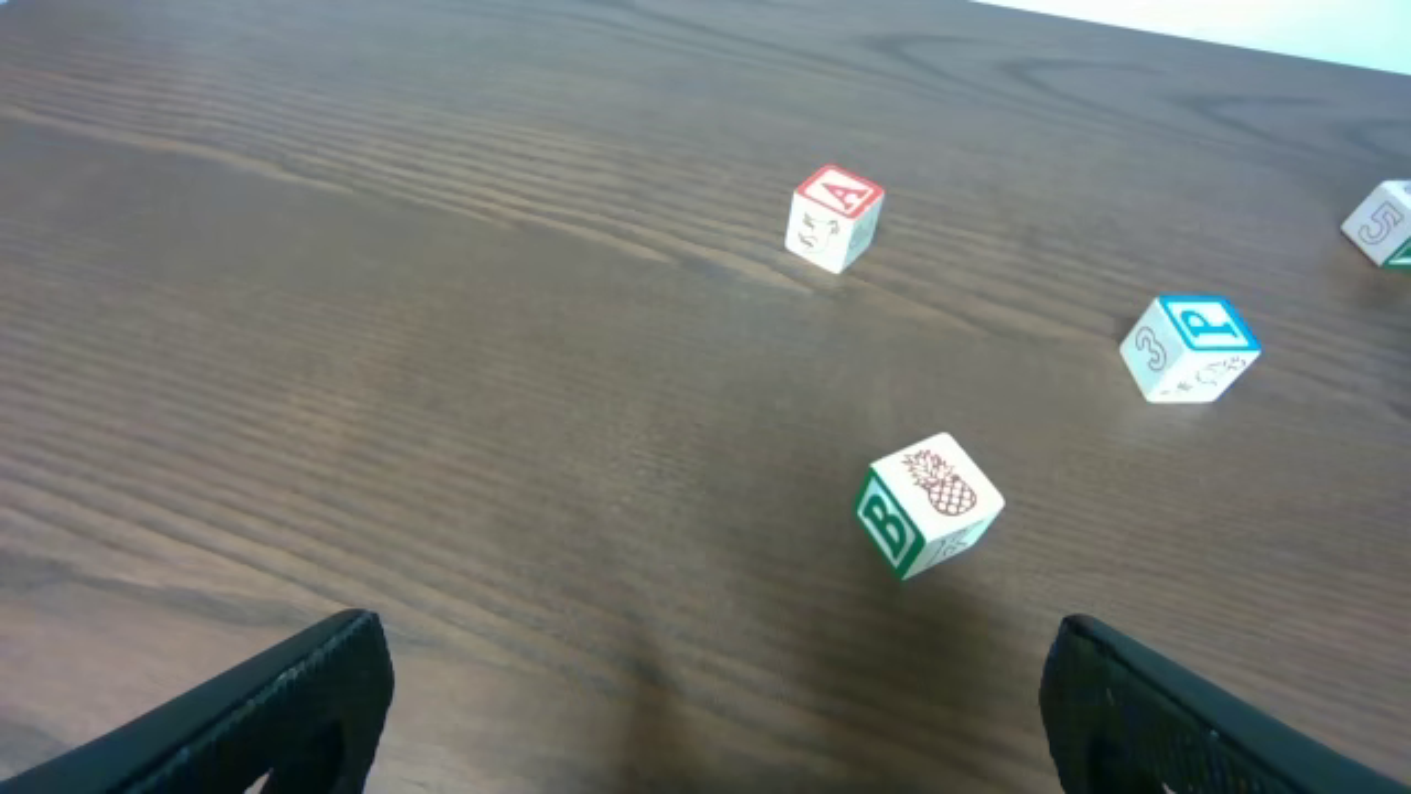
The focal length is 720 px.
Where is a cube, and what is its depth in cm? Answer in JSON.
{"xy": [929, 499], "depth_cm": 21.1}
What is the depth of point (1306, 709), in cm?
21.0
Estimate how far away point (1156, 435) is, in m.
0.272
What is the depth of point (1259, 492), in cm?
25.8
